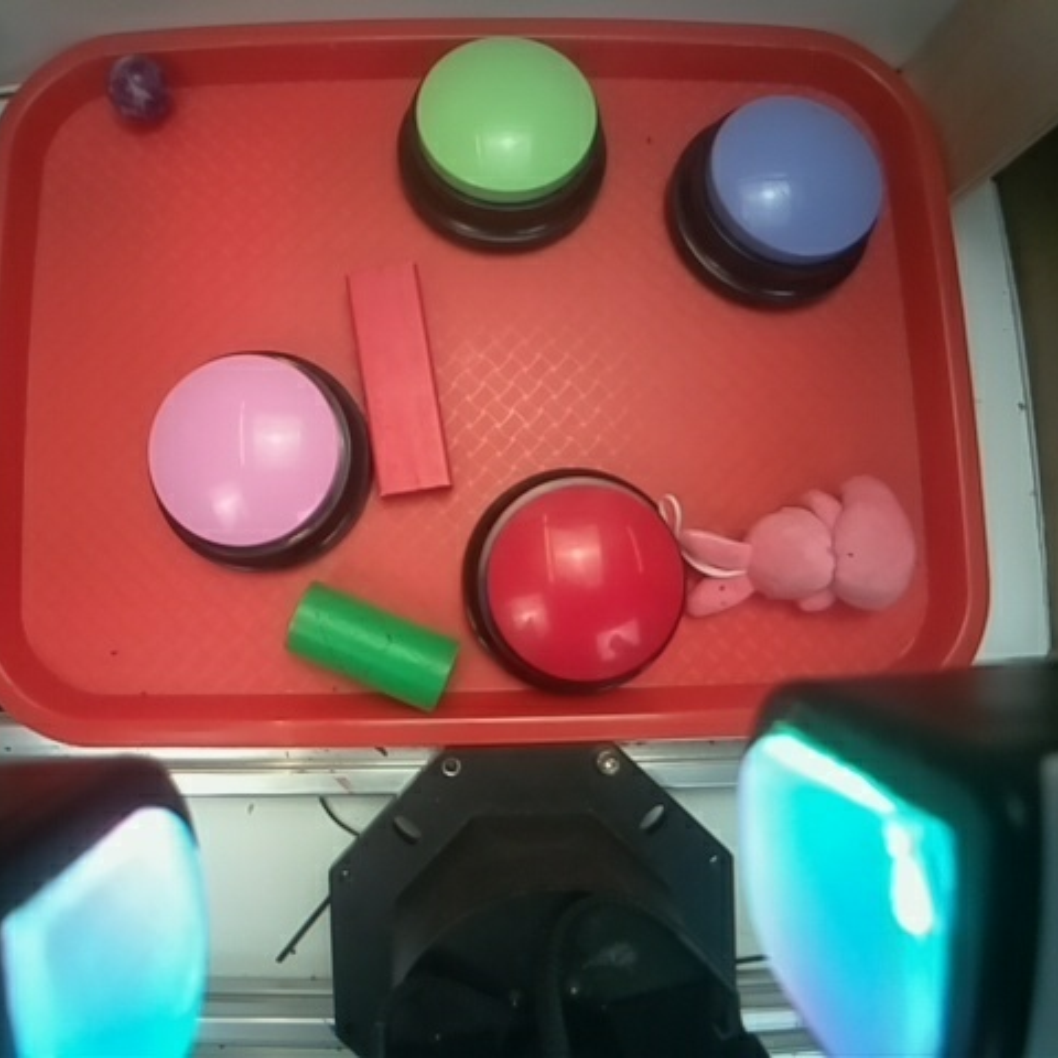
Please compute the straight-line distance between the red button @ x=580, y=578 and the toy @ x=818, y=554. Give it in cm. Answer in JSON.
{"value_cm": 9.5}
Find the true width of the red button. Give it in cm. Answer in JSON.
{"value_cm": 8.4}
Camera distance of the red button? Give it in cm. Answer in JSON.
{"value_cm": 26.3}
